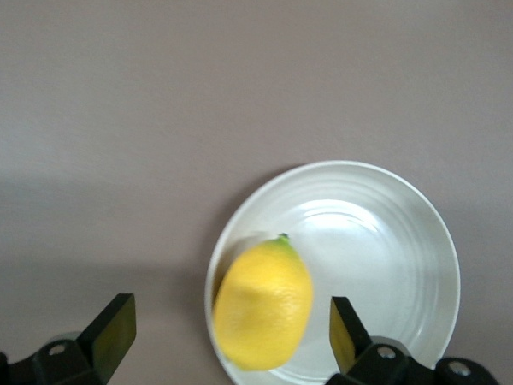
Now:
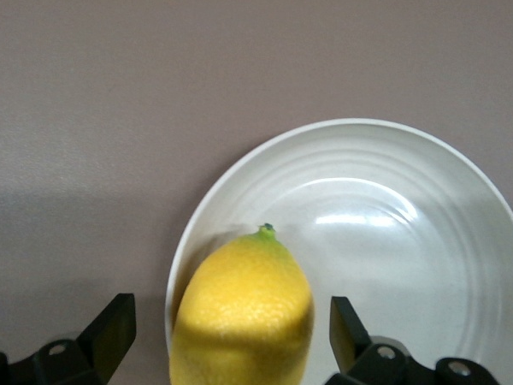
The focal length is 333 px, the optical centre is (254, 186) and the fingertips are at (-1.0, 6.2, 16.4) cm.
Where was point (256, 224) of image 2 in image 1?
[272, 232]
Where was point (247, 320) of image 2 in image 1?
[270, 297]
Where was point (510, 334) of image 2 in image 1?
[442, 313]
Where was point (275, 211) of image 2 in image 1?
[283, 222]
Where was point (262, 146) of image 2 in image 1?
[278, 178]
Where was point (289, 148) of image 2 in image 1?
[296, 178]
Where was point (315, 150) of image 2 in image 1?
[314, 180]
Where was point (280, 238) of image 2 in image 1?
[292, 243]
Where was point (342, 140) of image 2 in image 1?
[333, 174]
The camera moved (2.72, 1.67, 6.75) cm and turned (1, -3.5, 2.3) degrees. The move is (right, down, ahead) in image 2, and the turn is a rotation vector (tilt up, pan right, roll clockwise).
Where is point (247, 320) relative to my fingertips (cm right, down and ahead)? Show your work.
In image 1: (270, 297)
Lens distortion: small
Without the rotation = (270, 297) rotated by (-1, 3.5, -2.3) degrees = (295, 303)
Parallax in x = 295 - 247 = 48 px
Pixels from centre = 295 - 254 = 41 px
Depth = (focal length × move right - pixels from centre × move ahead) / parallax = (333 × 2.72 - 41 × 6.75) / 48 = (905.76 - 276.75) / 48 = 629.01 / 48 = 13.1 cm
Right of the camera = (x - centre x) × depth / focal length = (247 - 254) × 13.1 / 333 = -0.3 cm
Down from the camera = (y - centre y) × depth / focal length = (320 - 186) × 13.1 / 333 = 5.3 cm
Offset = (right, down, depth) - fingertips = (-0.3, 5.3, 13.1) - (-1.0, 6.2, 16.4) = (0.7, -0.9, -3.3) cm
Would the fingertips close on that exact spot? maybe
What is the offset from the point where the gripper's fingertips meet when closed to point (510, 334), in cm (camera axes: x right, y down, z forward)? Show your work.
In image 1: (442, 313)
Lens distortion: small
Without the rotation = (442, 313) rotated by (-1, 3.5, -2.3) degrees = (477, 316)
Parallax in x = 477 - 510 = -33 px
Pixels from centre = 477 - 254 = 223 px
Depth = (focal length × move right - pixels from centre × move ahead) / parallax = (333 × 2.72 - 223 × 6.75) / (-33) = (905.76 - 1505.25) / (-33) = -599.49 / (-33) = 18.2 cm
Right of the camera = (x - centre x) × depth / focal length = (510 - 254) × 18.2 / 333 = 14.0 cm
Down from the camera = (y - centre y) × depth / focal length = (334 - 186) × 18.2 / 333 = 8.1 cm
Offset = (right, down, depth) - fingertips = (14.0, 8.1, 18.2) - (-1.0, 6.2, 16.4) = (15.0, 1.9, 1.8) cm
Would the fingertips close on that exact spot? no
